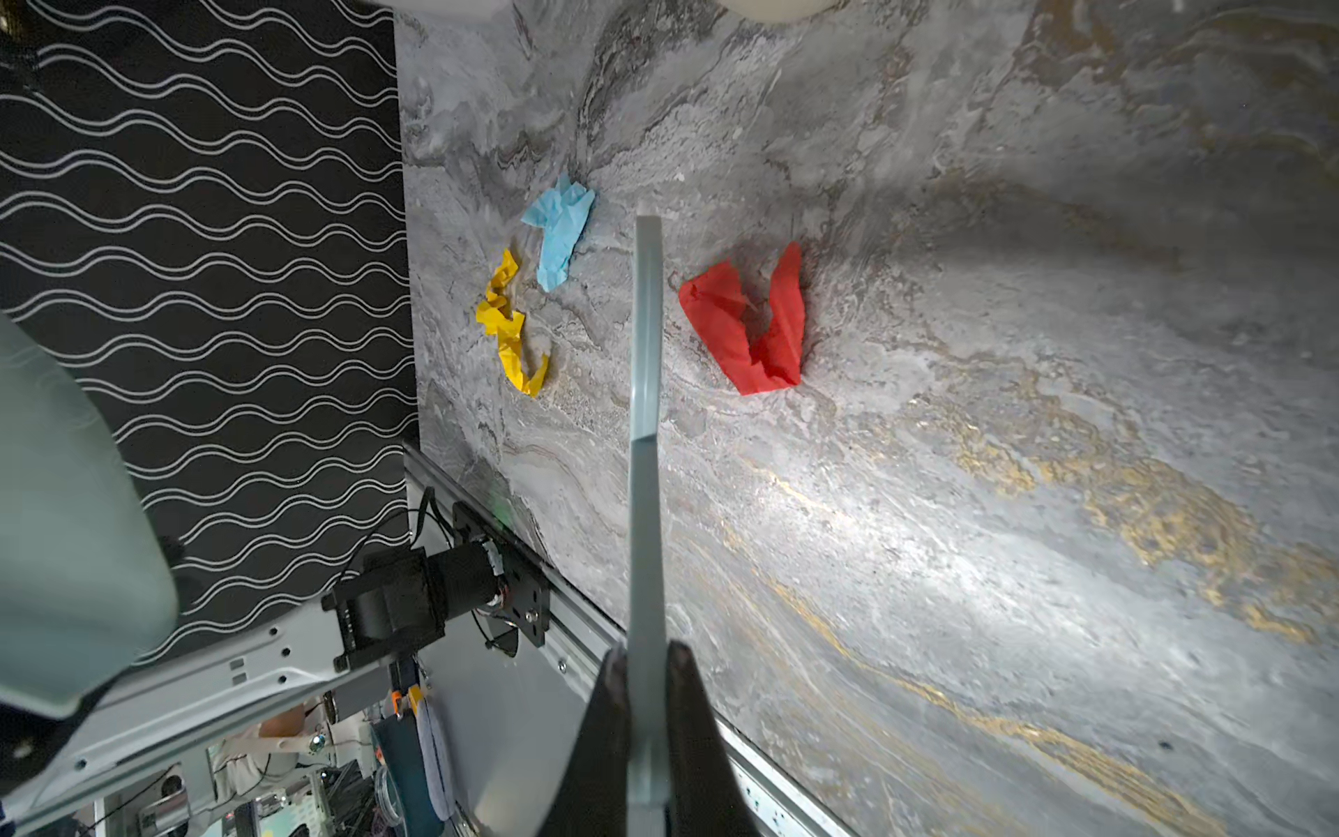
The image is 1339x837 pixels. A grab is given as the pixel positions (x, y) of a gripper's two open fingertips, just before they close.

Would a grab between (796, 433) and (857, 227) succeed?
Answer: No

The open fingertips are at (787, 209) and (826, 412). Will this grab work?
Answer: No

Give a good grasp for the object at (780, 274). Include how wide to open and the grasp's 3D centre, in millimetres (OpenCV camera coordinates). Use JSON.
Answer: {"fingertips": [[752, 239], [755, 416]], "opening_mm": 83, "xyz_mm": [55, -37, 236]}

